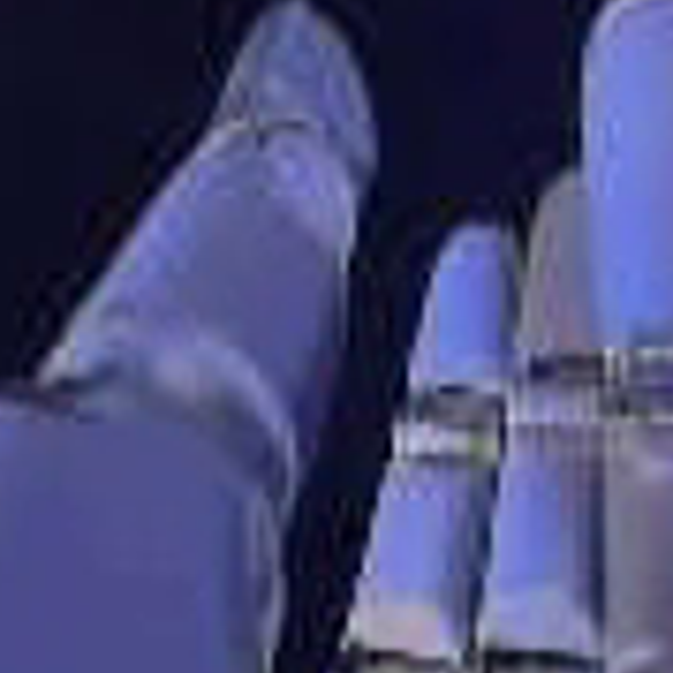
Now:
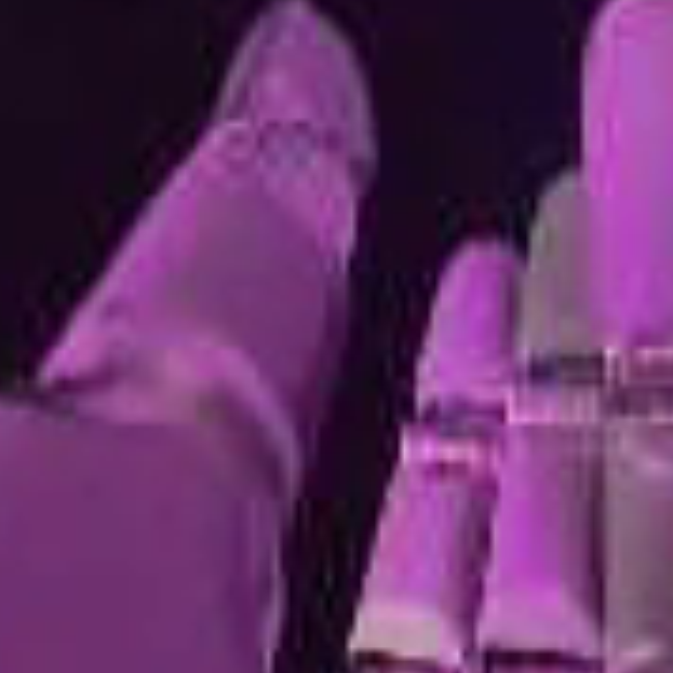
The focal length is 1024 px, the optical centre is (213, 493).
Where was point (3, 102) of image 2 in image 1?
[4, 103]
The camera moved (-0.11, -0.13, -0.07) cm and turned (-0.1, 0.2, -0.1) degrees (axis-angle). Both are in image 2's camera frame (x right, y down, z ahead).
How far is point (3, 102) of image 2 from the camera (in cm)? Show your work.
Match in image 1: (4, 103)
Lens distortion: too large to triangulate
Depth ≈ 86.0 cm
